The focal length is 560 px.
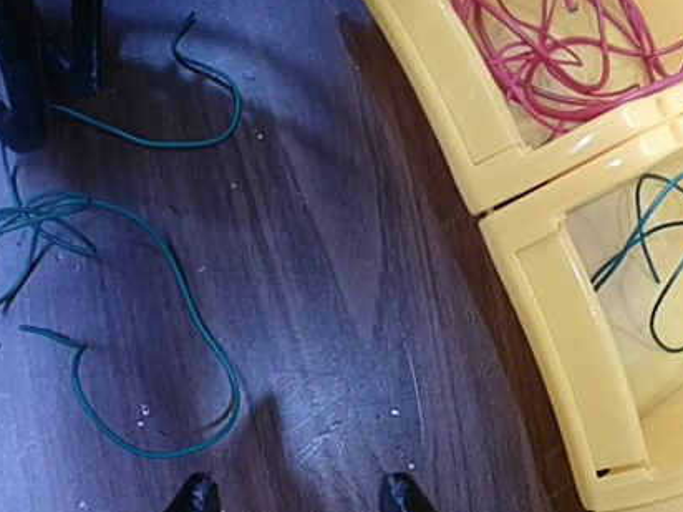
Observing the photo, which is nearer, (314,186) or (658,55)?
(314,186)

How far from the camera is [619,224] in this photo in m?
0.237

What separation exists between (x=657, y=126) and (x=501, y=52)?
0.100 meters

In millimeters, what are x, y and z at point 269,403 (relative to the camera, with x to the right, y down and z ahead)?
(-25, 53, 196)

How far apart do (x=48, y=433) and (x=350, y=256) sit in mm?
130

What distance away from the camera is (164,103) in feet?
0.684

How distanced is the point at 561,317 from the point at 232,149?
135 millimetres

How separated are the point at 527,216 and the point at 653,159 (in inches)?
1.84

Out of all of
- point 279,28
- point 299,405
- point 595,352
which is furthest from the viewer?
point 279,28

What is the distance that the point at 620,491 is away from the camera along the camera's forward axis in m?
0.172

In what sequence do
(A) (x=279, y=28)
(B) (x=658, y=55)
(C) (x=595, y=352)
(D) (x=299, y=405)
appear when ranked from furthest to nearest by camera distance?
(B) (x=658, y=55) → (A) (x=279, y=28) → (D) (x=299, y=405) → (C) (x=595, y=352)

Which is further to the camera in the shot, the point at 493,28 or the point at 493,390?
the point at 493,28

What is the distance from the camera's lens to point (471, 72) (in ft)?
0.617

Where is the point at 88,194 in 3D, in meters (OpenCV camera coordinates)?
(-0.095, -0.022, 0.196)

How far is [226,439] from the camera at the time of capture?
0.190 metres

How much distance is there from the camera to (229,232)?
204 mm

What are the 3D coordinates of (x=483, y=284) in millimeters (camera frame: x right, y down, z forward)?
(57, 12, 221)

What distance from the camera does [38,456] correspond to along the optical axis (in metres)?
0.174

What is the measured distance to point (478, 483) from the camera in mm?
205

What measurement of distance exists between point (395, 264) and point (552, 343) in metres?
0.067

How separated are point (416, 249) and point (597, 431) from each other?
0.319 feet

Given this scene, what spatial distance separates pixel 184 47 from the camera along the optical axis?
21.4 centimetres
